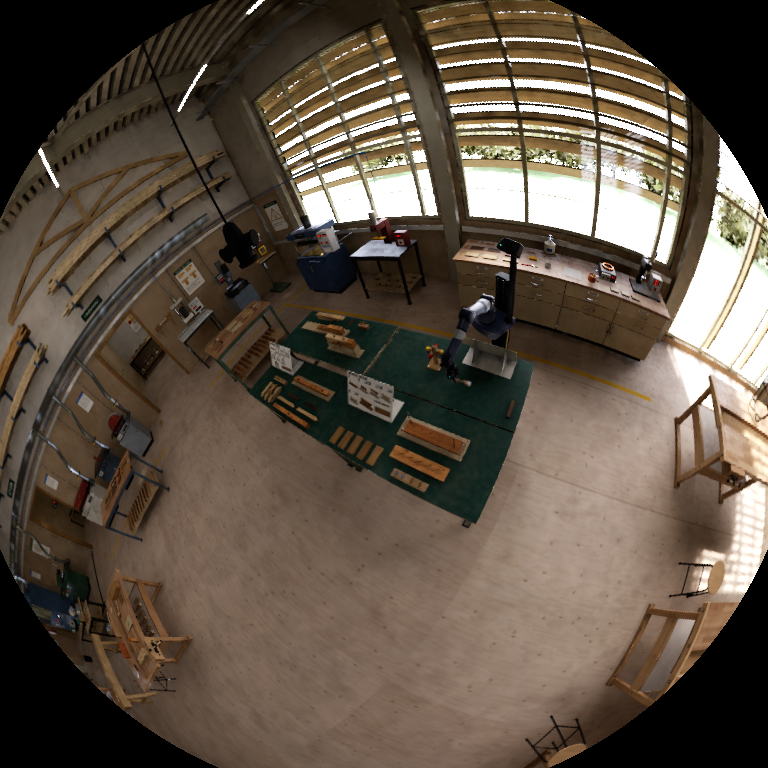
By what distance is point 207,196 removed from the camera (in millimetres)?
3617

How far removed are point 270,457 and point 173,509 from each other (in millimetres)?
2238

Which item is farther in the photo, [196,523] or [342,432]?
[196,523]

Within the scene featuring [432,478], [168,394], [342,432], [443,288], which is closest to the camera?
[432,478]

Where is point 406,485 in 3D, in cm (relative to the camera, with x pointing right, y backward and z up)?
(14.4, -152.1, -65.0)

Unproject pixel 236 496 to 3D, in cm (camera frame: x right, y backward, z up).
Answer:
(-188.4, -261.4, -143.7)

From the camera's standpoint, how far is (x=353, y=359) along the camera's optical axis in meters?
2.304

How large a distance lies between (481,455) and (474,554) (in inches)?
40.37

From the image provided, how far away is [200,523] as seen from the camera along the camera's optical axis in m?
2.457

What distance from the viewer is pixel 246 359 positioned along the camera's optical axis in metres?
3.851

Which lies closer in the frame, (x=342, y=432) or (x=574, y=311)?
(x=342, y=432)

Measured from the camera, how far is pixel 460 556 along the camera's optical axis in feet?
5.698

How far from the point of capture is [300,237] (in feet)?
12.799

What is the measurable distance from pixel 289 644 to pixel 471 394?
3012 mm

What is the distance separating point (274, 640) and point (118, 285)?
6.458 meters

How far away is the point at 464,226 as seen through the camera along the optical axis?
10.047ft

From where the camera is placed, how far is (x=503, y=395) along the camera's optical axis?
1.707m

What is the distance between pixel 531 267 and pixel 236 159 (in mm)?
6633

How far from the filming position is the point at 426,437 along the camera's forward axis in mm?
1647

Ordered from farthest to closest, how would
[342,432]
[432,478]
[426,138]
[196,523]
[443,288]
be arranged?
[443,288] > [196,523] > [426,138] > [342,432] > [432,478]

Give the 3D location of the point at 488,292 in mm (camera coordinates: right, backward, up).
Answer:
(1374, -2969, 1203)

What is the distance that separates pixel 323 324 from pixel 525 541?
3.033 m

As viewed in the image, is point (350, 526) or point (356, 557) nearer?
point (356, 557)
